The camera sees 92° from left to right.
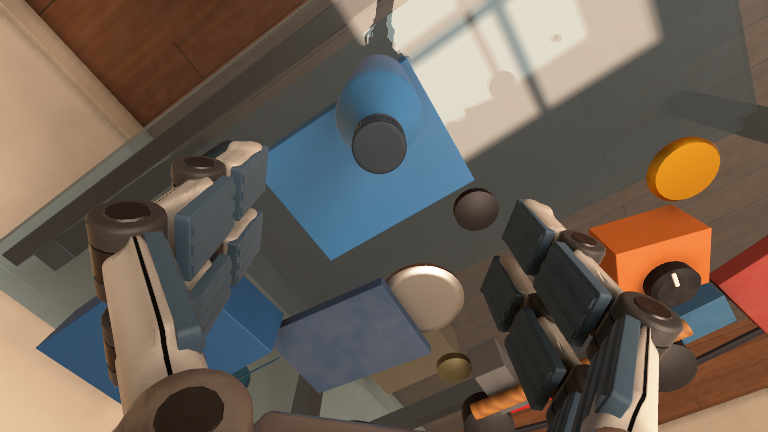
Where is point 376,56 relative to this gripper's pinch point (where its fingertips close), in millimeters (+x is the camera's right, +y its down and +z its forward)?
(-8, -177, 247)

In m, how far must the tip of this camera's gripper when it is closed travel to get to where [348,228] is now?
0.388

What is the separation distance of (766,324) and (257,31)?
137.7 cm

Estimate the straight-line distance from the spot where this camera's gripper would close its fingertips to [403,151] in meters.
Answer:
0.080

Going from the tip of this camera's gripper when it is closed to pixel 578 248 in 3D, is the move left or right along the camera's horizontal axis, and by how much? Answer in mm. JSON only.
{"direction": "right", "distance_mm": 62}

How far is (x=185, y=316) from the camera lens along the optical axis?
0.061m

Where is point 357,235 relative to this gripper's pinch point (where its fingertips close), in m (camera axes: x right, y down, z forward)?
(-0.038, 0.020, 0.389)

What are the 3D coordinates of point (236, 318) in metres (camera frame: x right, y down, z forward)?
(-0.226, 0.157, 0.571)

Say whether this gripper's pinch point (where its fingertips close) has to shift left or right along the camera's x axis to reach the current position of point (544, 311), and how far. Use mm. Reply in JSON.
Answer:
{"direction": "right", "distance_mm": 57}

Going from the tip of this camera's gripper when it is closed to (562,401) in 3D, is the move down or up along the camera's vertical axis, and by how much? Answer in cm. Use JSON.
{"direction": "down", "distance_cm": 4.7}

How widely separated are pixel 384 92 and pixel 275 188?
294 mm

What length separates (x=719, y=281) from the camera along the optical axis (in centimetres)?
62.8

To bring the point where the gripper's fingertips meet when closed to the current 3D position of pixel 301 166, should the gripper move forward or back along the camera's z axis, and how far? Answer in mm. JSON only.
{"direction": "forward", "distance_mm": 341}

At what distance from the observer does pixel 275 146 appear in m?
0.482

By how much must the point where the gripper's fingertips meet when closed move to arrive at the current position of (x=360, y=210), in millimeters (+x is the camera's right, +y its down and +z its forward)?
(-33, -15, 371)

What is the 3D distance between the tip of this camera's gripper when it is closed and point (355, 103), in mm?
137

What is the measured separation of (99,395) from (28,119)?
0.701 metres

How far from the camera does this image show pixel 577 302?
106 millimetres

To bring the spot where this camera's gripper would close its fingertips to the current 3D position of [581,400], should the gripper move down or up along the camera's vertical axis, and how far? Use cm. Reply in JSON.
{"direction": "down", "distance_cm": 3.4}

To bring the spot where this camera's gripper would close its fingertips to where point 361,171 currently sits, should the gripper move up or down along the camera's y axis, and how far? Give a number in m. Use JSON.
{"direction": "up", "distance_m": 0.067}
